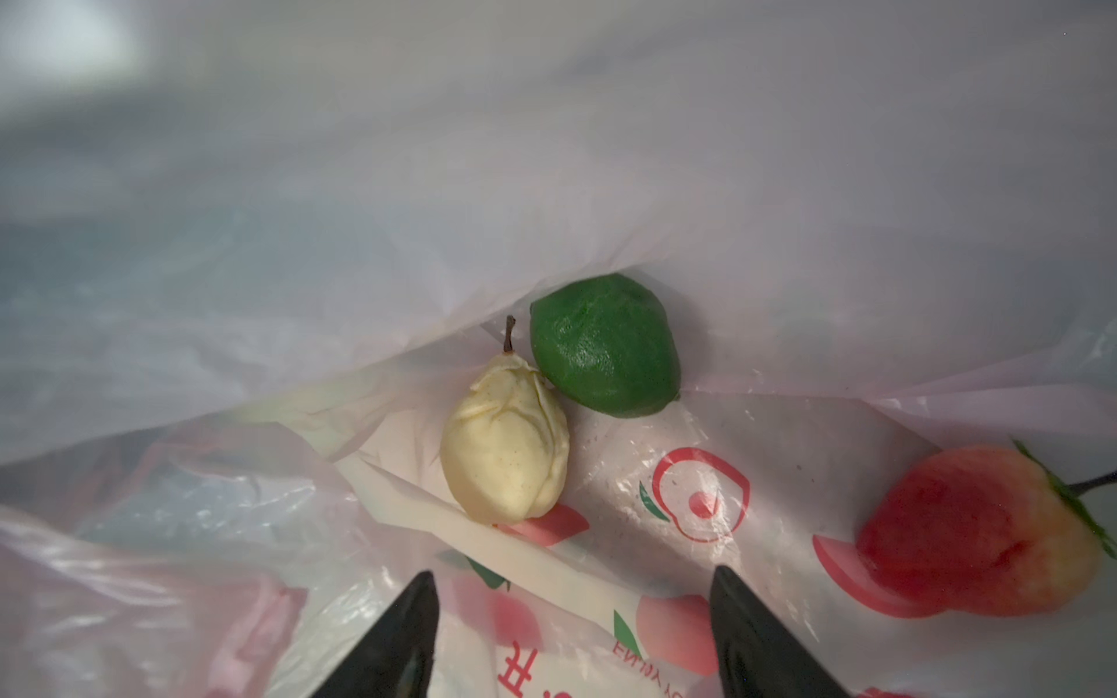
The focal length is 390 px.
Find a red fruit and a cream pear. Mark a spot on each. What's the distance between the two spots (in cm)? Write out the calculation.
Red fruit: pixel (979, 531), depth ≈ 15.0 cm
Cream pear: pixel (505, 447), depth ≈ 18.6 cm
Offset across the image ≈ 18.9 cm
Depth offset = 18.6 - 15.0 = 3.6 cm
Distance = √(offset across the image² + depth offset²) = √(18.9² + 3.6²) = 19.2 cm
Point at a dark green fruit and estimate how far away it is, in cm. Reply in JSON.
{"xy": [604, 345], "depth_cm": 19.1}
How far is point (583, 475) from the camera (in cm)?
23.6
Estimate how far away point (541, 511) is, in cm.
19.5
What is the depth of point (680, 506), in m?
0.218
